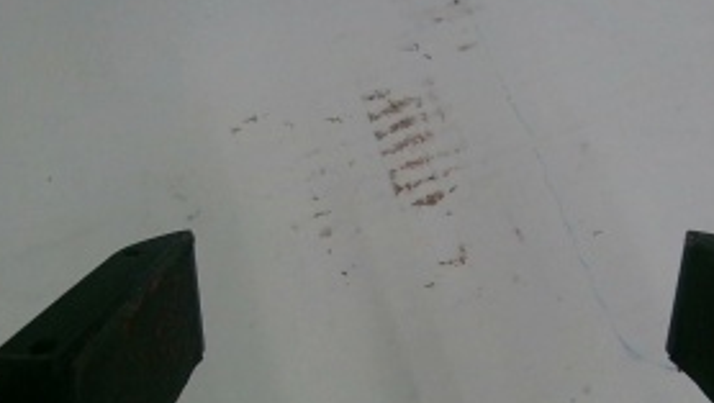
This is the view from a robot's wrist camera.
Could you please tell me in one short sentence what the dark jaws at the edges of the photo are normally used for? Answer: They are normally used for gripping and holding objects.
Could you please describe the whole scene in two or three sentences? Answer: A pale, whitish surface fills most of the view, with a patch of brownish striped marks near the upper middle and smaller specks scattered around it. A thin bluish line runs down the right side. Two dark gripper jaws reach in from the lower left and right edges.
What is the depth value of the white sheet @ (378,111)? Answer: About 12.0 in
What is the depth value of the surface at (191,383)? Answer: About 10.1 in
Along the viewing direction, how far away is the surface at (204,240)? Answer: About 11.1 in
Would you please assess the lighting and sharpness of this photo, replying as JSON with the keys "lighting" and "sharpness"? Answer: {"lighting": "dim and fairly even", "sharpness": "somewhat soft"}
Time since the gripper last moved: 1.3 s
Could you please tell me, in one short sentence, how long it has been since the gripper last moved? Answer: It has been 1.3 s since the gripper last moved.
